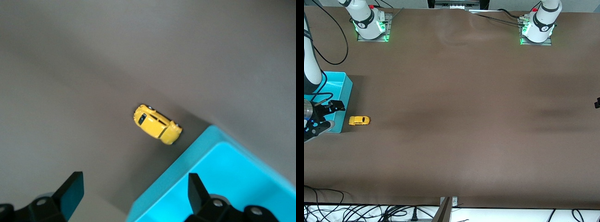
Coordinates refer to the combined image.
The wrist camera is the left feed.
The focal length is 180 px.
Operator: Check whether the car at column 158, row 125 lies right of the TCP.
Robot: yes
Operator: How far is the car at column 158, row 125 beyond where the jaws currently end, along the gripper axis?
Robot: 20.2 cm
